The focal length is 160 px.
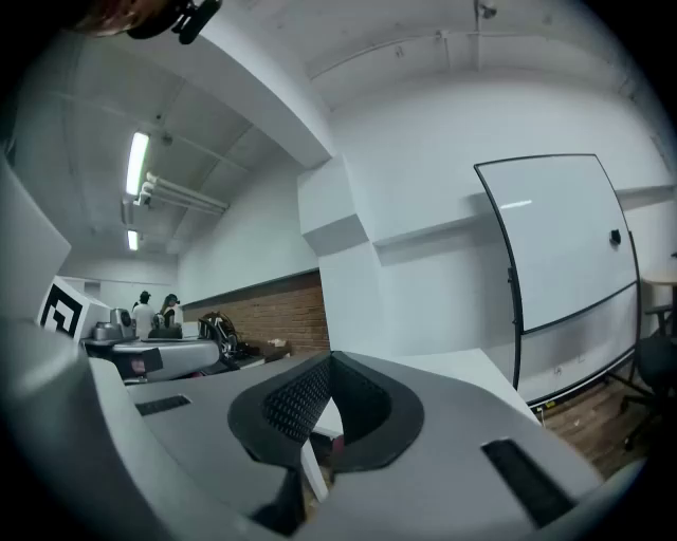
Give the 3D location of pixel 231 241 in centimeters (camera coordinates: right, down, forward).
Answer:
(-145.1, -42.7, 193.0)

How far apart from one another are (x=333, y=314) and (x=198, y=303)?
3.476 metres

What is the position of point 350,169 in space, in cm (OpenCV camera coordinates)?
(9.4, -74.0, 102.8)

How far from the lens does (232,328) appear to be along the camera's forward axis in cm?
129.8

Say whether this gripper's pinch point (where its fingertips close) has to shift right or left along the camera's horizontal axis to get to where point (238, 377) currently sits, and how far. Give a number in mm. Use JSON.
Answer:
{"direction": "left", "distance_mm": 41}

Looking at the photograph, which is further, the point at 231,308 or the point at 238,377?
the point at 231,308

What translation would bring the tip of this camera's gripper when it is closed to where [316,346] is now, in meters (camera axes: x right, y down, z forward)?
(-0.176, 0.598, 1.229)

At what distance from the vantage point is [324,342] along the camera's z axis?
4.272 feet

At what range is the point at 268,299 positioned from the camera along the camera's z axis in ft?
5.451

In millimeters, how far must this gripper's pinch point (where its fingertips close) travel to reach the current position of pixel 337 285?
961

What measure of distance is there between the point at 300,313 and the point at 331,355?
141.0 cm

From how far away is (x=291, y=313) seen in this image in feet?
4.901

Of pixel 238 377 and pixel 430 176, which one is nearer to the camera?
pixel 238 377

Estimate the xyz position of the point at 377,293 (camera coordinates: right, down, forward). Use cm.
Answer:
(23.7, 12.3, 93.5)

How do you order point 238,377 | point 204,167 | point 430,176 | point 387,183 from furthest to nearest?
point 204,167 > point 387,183 > point 430,176 > point 238,377

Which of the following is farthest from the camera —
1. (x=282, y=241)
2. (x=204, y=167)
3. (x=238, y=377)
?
(x=204, y=167)

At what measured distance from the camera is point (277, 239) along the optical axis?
4.812ft

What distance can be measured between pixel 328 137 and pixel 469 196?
1.109 meters

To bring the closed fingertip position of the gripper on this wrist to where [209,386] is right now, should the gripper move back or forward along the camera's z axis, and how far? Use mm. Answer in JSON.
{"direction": "back", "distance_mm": 59}

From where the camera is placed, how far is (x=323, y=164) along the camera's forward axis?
3.357 ft

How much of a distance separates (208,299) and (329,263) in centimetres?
273.9

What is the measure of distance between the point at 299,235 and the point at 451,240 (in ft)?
3.769

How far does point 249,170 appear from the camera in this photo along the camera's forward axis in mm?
1904

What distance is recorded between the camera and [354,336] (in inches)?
38.58

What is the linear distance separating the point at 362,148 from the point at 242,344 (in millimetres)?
1949

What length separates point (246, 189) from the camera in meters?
1.889

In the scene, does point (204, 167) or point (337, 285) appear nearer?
point (337, 285)
